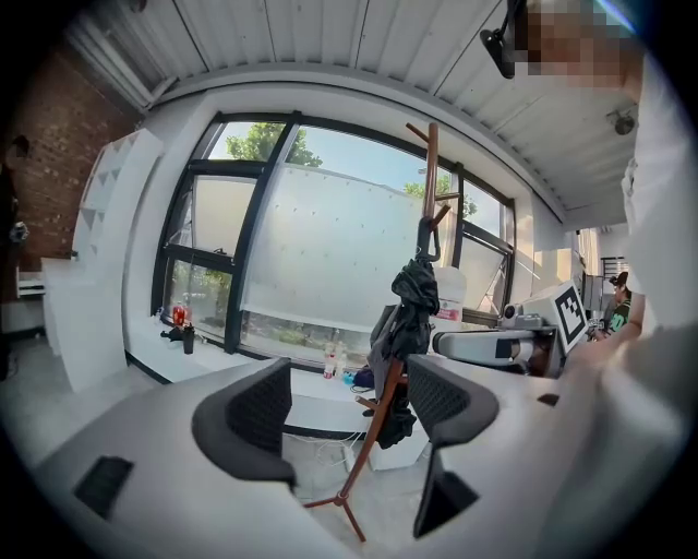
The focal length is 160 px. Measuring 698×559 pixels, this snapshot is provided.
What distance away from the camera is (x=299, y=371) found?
1133mm

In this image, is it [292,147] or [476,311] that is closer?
[292,147]

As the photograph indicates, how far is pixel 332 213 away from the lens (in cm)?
126.3

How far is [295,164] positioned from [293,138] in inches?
12.40

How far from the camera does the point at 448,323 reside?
0.744 metres

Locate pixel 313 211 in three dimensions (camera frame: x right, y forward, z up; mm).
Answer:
(-288, 1245, 536)

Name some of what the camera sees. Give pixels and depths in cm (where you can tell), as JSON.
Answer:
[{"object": "wooden coat rack", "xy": [431, 180], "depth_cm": 40.1}, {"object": "window", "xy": [326, 252]}]

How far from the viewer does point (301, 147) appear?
4.090 feet

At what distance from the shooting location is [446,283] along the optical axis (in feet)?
2.434

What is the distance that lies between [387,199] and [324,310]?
107.5 cm

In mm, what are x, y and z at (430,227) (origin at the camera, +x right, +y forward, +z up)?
(196, 368, 124)

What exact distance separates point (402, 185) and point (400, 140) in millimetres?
511

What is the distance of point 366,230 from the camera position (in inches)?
51.12

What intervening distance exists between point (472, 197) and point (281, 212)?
6.223ft

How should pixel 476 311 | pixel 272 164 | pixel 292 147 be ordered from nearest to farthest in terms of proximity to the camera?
pixel 272 164
pixel 292 147
pixel 476 311

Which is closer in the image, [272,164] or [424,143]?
[272,164]

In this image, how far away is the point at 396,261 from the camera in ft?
4.362

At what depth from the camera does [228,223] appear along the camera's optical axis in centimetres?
120.4
